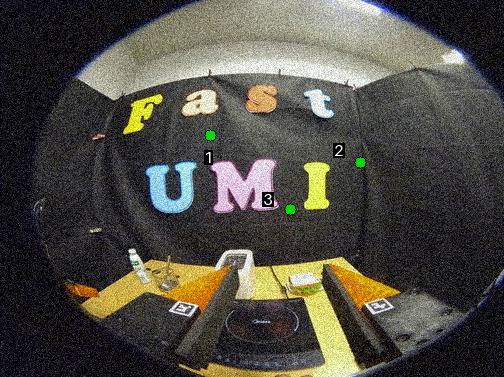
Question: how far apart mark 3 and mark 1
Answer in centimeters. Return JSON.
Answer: {"result_cm": 66.6}

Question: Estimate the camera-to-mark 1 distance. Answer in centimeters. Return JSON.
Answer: {"result_cm": 90.4}

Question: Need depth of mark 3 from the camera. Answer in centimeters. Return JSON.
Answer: {"result_cm": 91.4}

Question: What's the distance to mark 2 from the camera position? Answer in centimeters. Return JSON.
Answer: {"result_cm": 94.4}

